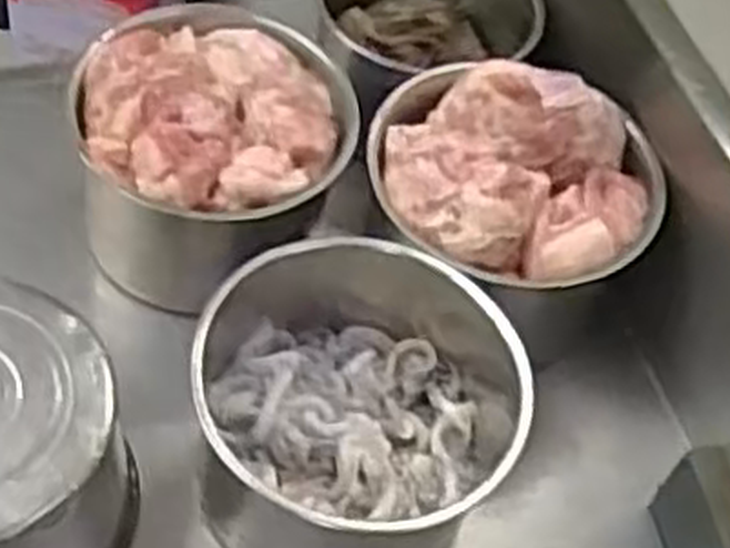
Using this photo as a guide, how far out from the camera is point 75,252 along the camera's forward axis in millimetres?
769

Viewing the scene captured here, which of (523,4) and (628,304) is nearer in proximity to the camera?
(628,304)

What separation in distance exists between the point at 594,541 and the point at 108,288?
13.73 inches

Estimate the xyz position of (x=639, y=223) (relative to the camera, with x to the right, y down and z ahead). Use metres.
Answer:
(0.166, -0.031, 0.717)

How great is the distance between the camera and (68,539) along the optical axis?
0.602 m

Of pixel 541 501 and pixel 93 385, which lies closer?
pixel 93 385

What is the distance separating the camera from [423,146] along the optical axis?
714 mm

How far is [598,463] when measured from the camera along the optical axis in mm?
721

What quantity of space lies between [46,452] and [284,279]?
218 millimetres

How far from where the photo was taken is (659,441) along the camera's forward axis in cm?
71.7

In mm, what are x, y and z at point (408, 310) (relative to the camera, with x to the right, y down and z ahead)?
(27, 23, 720)

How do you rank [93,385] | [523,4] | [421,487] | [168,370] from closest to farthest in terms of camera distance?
1. [93,385]
2. [421,487]
3. [168,370]
4. [523,4]

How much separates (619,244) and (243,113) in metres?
0.242

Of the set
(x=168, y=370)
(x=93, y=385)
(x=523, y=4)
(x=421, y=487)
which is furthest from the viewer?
(x=523, y=4)

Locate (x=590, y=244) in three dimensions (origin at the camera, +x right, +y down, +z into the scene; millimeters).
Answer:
(131, -17, 684)

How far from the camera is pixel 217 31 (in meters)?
0.745

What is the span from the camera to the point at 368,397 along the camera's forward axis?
0.667m

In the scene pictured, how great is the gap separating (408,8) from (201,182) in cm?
29.0

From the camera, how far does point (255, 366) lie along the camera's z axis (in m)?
0.667

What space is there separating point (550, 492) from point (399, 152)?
0.229 m

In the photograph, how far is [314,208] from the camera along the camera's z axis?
69.2 centimetres

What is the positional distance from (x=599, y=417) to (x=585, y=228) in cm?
12.7

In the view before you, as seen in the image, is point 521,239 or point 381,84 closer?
point 521,239
